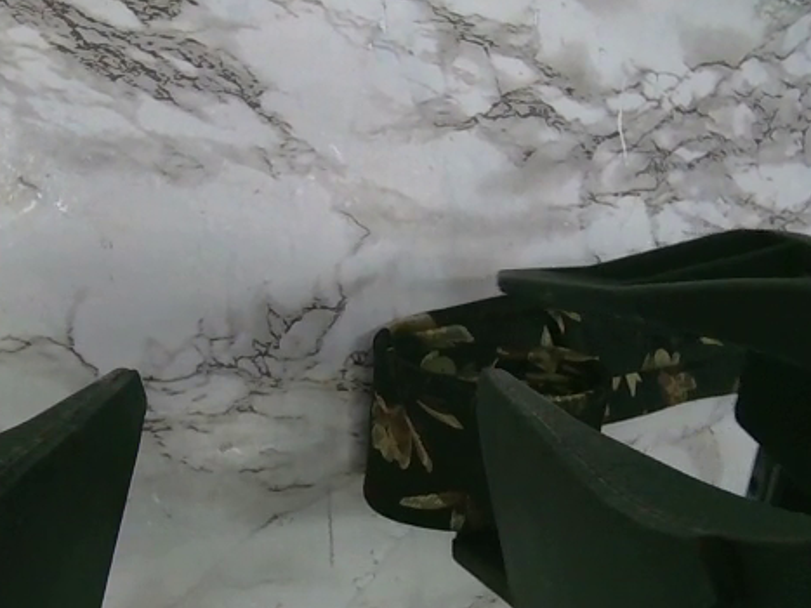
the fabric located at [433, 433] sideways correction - 0.036 metres right
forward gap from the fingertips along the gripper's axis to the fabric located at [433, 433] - 0.026 metres
